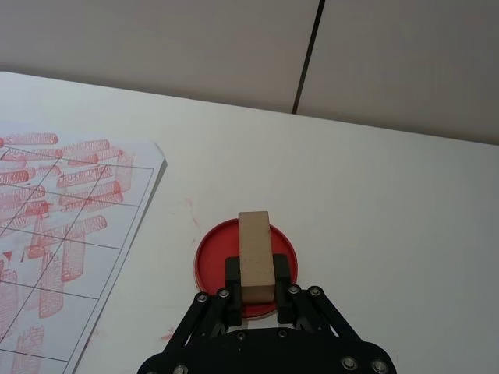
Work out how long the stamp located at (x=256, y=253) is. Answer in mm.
Roughly 51 mm at its longest.

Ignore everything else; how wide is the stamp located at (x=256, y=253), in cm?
roughly 1.8 cm

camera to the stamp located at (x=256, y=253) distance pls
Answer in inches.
I'd estimate 6.6 in.

